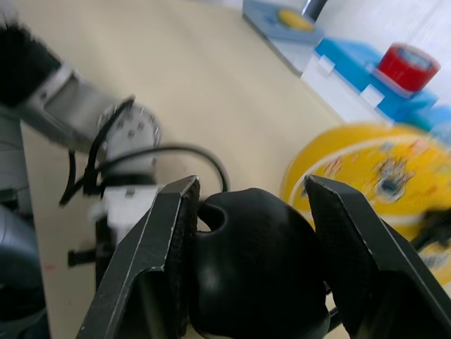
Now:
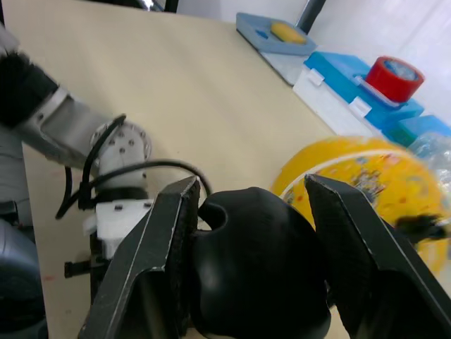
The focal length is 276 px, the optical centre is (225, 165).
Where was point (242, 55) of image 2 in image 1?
[249, 41]
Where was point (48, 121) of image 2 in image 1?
[52, 100]
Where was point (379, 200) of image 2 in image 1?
[406, 189]
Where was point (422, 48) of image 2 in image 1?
[435, 37]
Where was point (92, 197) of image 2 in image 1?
[98, 183]
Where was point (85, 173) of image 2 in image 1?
[91, 157]
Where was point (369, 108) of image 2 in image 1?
[382, 97]
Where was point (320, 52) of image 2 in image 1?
[330, 38]
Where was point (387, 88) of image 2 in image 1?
[400, 77]
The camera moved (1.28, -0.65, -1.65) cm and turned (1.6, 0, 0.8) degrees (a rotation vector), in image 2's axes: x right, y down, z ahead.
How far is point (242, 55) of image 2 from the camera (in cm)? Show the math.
Same point in image 1: (249, 41)
Lens distortion: small
Corrected for the turn = (249, 41) rotated by (-1.6, 0, -0.8) degrees = (247, 50)
Disparity in x = 247 - 242 = 5 px, too small to triangulate
Depth ≈ 72.7 cm
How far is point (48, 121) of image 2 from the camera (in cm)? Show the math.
Same point in image 1: (52, 100)
Lens distortion: small
Corrected for the turn = (52, 100) rotated by (-1.6, 0, -0.8) degrees = (52, 110)
Disparity in y = 110 - 121 = -11 px
Pixels from centre = 110 - 165 = -55 px
Depth = (focal length · move down - pixels from centre · move ahead) / disparity = (276 · (-0.65) - (-55) · (-1.65)) / (-11) = (-179.4 - 90.75) / (-11) = -270.15 / (-11) = 24.6 cm
